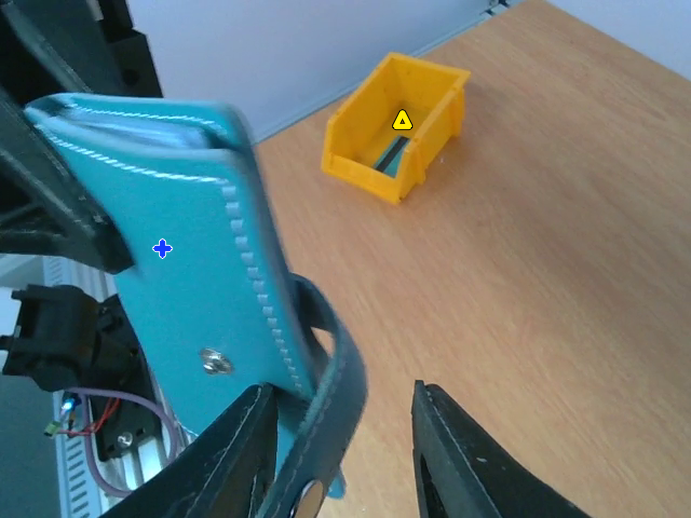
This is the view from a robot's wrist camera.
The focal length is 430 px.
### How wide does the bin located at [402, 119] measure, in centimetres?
Around 13.0 cm across.

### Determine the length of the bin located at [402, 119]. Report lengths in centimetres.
Maybe 18.8 cm.

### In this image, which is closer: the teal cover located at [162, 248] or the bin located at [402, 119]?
Closer: the teal cover

